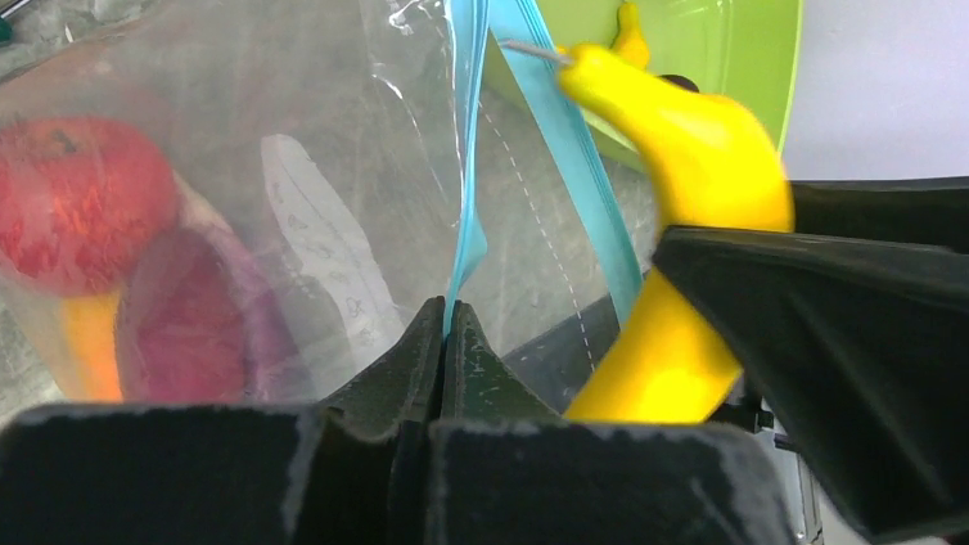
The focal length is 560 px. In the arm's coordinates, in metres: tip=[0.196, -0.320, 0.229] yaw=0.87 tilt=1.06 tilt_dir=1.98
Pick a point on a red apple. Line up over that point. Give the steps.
Red apple: at (66, 192)
Where the gripper would land: (244, 281)
Error right in the image ≈ -0.079 m
Error up in the image ≈ 0.043 m
Image right, in the arm's axes = (cos(yaw), sin(yaw)) = (cos(0.87), sin(0.87)) = (0.645, 0.764)
Image up, in the arm's axes = (-sin(yaw), cos(yaw)) = (-0.764, 0.645)
Move = error right × image right + error up × image up = -0.079 × (0.645, 0.764) + 0.043 × (-0.764, 0.645) = (-0.084, -0.033) m
New position = tip + move = (0.196, -0.320) + (-0.084, -0.033) = (0.112, -0.353) m
Length of the move = √((-0.084)² + (-0.033)²) = 0.090 m
Lined up to begin with (within 0.02 m)? 0.090 ≥ 0.02, so no
